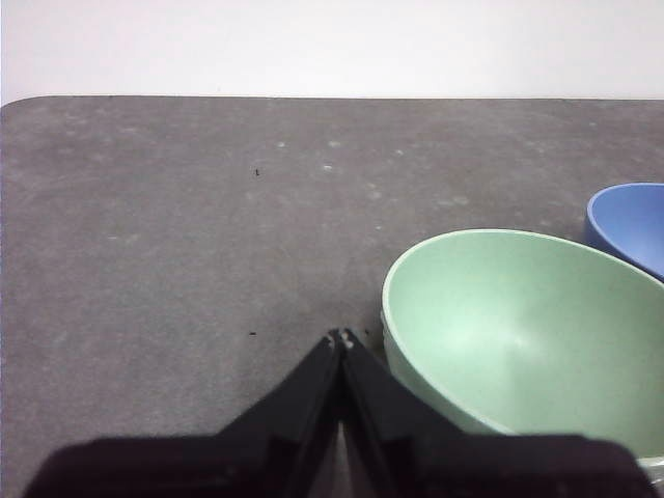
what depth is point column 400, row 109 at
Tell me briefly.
Approximately 74.1cm.
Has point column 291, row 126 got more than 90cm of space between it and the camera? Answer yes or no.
no
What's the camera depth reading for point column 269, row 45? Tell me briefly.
Close to 72.6cm.
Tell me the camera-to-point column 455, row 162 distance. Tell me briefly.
It's roughly 56.6cm from the lens.
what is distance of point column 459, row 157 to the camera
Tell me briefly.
Its depth is about 57.9cm.
